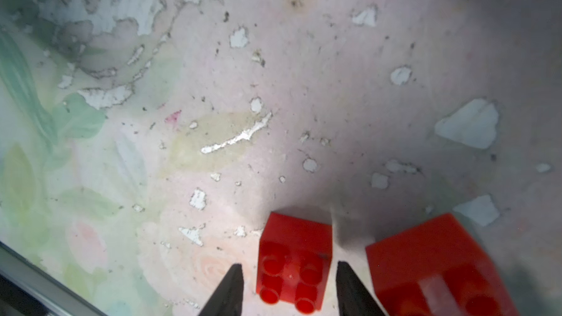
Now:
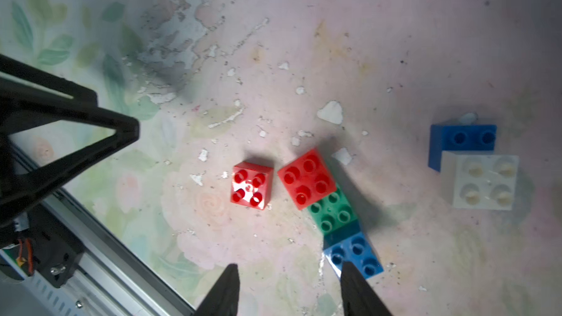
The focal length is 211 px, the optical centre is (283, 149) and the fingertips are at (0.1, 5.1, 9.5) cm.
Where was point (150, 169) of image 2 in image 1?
[112, 217]
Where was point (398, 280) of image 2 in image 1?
out of view
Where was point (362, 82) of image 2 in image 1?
out of view
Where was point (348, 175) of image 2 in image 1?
[484, 245]
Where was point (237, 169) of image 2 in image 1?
[268, 243]
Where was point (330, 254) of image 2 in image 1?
out of view
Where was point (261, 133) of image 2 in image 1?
[306, 164]
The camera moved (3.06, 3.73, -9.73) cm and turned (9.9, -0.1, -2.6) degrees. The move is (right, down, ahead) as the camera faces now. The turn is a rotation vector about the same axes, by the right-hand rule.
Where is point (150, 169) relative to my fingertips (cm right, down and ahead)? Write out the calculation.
In image 1: (112, 217)
Lens distortion: small
With the camera's turn undone = (112, 217) rotated by (-9.9, 0.1, 2.6) degrees = (96, 251)
Shift in y = 251 - 169 = 82 px
Pixels from centre = 251 - 149 = 102 px
Depth = (focal length * move down - pixels from centre * move ahead) / shift = (211 * 3.73 - 102 * (-9.73)) / 82 = (787.03 - (-992.46)) / 82 = 1779.49 / 82 = 21.7 cm
Right of the camera ≈ -13.8 cm
Down from the camera ≈ 1.9 cm
From the fingertips = (right, down, depth) - fingertips = (-13.8, 1.9, 21.7) - (0.1, 5.1, 9.5) = (-13.9, -3.2, 12.2) cm
Between the fingers? no
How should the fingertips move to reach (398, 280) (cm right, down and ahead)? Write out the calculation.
In image 1: out of view, so can't triangulate
Estimated depth ≈ 18.5 cm
Right of the camera ≈ 10.1 cm
Down from the camera ≈ 10.6 cm
From the fingertips = (right, down, depth) - fingertips = (10.1, 10.6, 18.5) - (0.1, 5.1, 9.5) = (10.0, 5.5, 9.0) cm
Between the fingers? no
